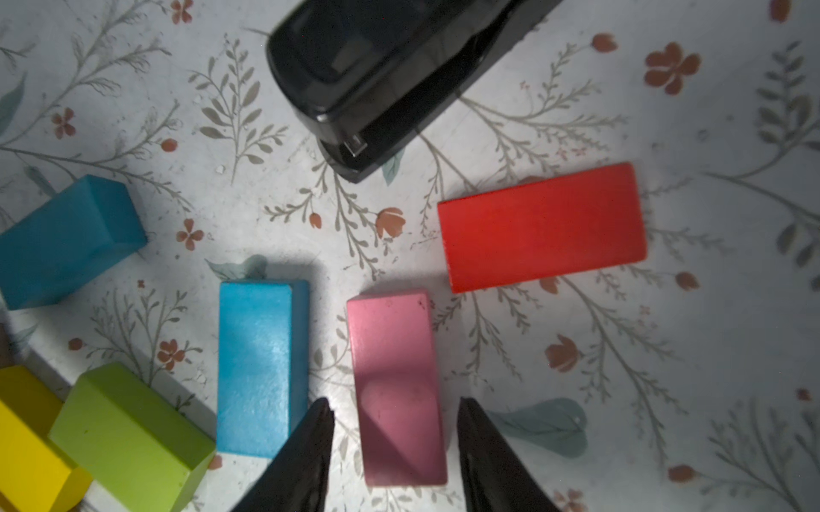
Input: how far in front of the tool tip is the pink block located at (398,386), along the approach
(in cm)
Output: 0.6 centimetres
Input: how far in front of the tool tip is the teal block located at (66,239), along the approach
[a] 4.2 centimetres
[b] 2.0 centimetres
[c] 8.9 centimetres
Output: [a]
Input: how far in front of the tool tip is the red block located at (540,225), along the approach
[a] 2.2 centimetres
[b] 10.5 centimetres
[c] 22.8 centimetres
[d] 4.9 centimetres
Output: [a]
Input: how far in front of the tool tip is the black stapler located at (386,75), along the approach
[a] 1.8 centimetres
[b] 5.4 centimetres
[c] 9.6 centimetres
[d] 3.1 centimetres
Output: [a]
Input: how far in front of the tool tip is the light blue block located at (262,368), along the approach
(in cm)
Output: 1.3 centimetres
Input: Left of the end effector or right of it, where's the red block located at (540,225)?
[a] left
[b] right
Output: [b]
Input: how far is the black stapler located at (386,75) off the gripper line vertically in the hand cam
[a] 9.2 centimetres down
[b] 9.2 centimetres up
Output: [b]
Input: Left or right: where is the light blue block located at (262,368) relative to the jaws?
[a] right
[b] left
Output: [b]
